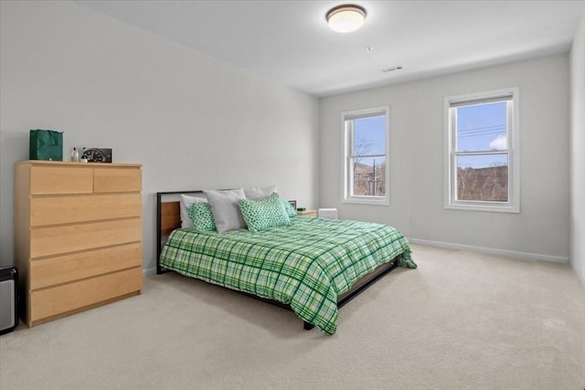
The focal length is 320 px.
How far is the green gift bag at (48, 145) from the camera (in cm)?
248.4
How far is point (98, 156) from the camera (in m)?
2.906
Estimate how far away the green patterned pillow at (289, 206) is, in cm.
437.1
